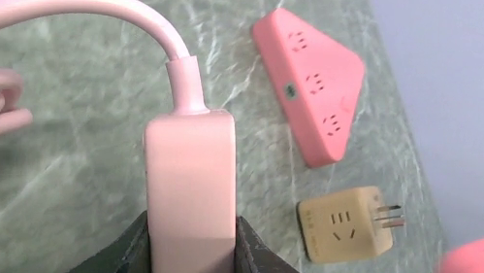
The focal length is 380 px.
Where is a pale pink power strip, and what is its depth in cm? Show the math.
Pixel: (314, 73)
Opposite edges: (291, 13), (347, 143)
Size in the image = √((347 - 291)² + (143 - 13)²) = 142 px
Real size ≈ 13.3 cm
Depth = focal length · real size / size in the image = 380 · 13.3 / 142 = 35.6 cm
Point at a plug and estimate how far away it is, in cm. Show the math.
Pixel: (346, 223)
Opposite edges: (344, 191), (360, 259)
Size in the image = √((360 - 344)² + (259 - 191)²) = 70 px
Real size ≈ 5.5 cm
Depth = focal length · real size / size in the image = 380 · 5.5 / 70 = 29.9 cm
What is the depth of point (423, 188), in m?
0.640
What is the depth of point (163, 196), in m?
0.112
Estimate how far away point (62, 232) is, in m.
0.186
